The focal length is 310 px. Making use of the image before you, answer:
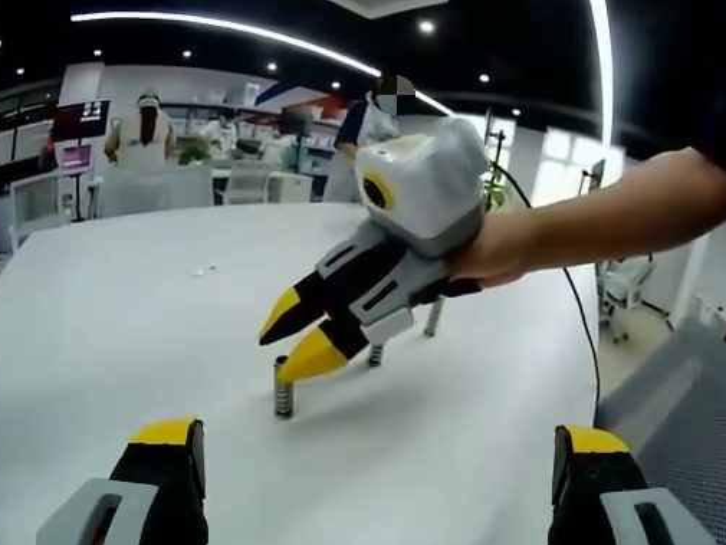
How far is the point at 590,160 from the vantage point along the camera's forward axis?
12.037 feet

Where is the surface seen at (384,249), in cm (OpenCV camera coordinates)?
(1.5, -1.7, 21.9)

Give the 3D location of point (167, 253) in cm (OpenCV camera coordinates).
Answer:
(-38.9, -4.1, 51.5)

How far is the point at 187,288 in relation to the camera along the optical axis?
0.401 m

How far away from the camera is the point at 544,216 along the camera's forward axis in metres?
0.195

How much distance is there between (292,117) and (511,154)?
12.107 feet

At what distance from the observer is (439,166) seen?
155 millimetres

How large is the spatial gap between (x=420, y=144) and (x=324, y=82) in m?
5.982

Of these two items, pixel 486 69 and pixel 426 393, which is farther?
pixel 486 69

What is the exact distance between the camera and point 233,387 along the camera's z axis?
244mm

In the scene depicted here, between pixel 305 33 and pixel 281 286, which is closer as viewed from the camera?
pixel 281 286

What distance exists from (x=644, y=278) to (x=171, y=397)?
3.503 m

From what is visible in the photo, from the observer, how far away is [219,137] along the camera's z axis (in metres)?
3.594

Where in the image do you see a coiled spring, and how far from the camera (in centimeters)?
[281,393], 21.6 centimeters

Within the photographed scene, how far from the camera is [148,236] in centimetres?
59.9

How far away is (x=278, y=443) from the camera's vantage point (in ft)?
0.644

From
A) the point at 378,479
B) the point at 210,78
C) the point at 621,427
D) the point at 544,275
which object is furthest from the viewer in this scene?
the point at 210,78

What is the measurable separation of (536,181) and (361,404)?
5.314 m
